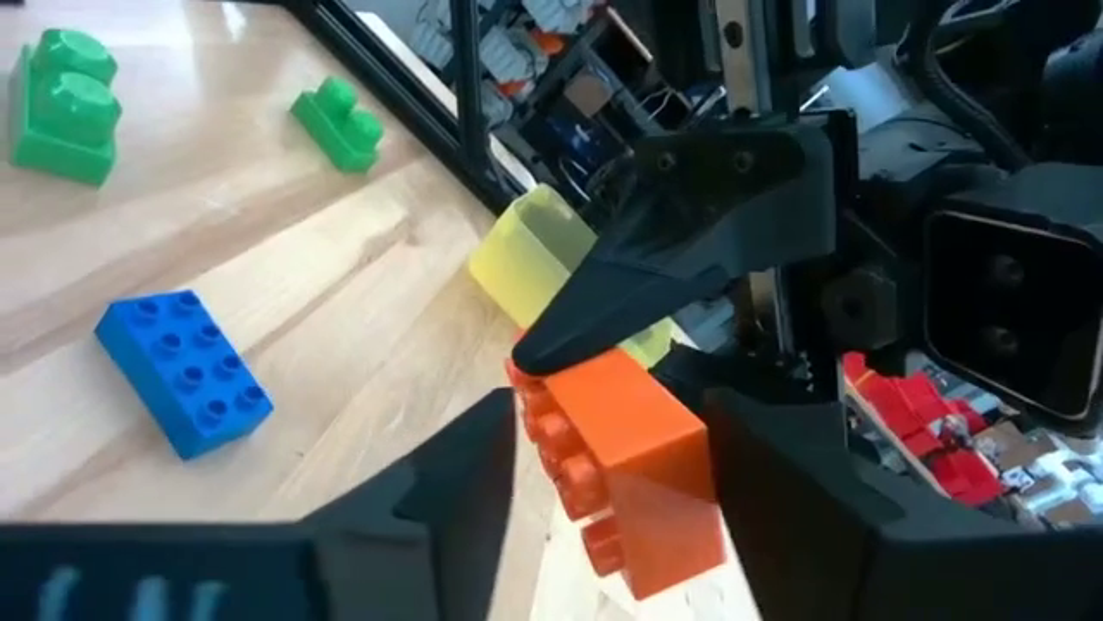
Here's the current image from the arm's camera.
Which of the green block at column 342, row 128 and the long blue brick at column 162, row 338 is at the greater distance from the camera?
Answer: green block
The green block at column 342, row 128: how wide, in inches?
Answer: 1.5
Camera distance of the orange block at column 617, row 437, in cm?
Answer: 10.0
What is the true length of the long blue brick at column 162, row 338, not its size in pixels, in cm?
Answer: 6.5
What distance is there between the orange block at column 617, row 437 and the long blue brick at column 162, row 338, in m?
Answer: 0.192
